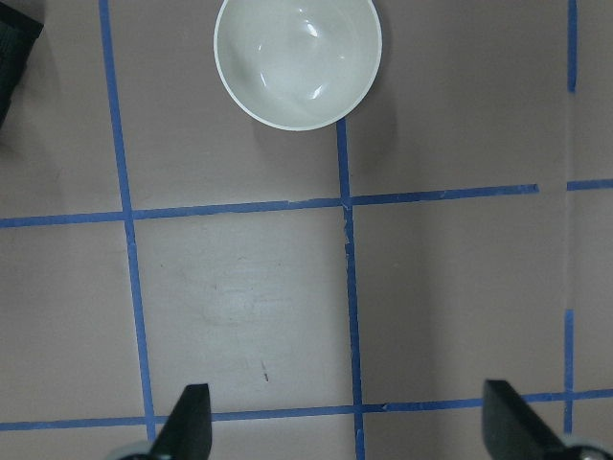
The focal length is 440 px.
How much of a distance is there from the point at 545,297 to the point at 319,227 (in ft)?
0.857

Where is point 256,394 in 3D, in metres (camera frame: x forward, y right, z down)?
(0.507, -0.060, 0.185)

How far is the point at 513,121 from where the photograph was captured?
0.467 metres

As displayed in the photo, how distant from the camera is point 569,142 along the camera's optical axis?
0.469 meters

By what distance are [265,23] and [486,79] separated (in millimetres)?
234

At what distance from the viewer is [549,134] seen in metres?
0.468

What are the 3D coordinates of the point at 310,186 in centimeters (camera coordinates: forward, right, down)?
(47.9, 0.2, -4.9)

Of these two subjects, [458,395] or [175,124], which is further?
[458,395]

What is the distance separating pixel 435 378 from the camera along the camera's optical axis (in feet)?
1.648

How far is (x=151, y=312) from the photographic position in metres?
0.497

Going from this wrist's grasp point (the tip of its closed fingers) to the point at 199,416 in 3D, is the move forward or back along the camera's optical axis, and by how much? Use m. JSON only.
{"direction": "back", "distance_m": 0.027}

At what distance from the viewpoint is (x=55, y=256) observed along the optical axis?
0.490m

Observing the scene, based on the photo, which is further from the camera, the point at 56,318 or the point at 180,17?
the point at 56,318

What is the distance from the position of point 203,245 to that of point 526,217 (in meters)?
0.352

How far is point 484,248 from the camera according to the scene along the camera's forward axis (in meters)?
0.484

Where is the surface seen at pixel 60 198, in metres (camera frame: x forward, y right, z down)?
(0.482, -0.270, -0.036)

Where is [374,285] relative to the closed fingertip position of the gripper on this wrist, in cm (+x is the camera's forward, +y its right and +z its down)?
(33.0, 5.9, 0.1)

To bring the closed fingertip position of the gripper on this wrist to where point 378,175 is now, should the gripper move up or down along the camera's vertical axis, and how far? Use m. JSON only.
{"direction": "up", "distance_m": 0.118}

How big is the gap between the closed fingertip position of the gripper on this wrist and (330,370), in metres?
0.357

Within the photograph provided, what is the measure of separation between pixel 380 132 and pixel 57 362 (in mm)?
443

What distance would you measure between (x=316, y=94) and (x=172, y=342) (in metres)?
0.315

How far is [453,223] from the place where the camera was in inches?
18.94

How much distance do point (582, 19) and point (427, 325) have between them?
14.10 inches

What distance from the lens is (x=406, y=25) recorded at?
46.0 cm
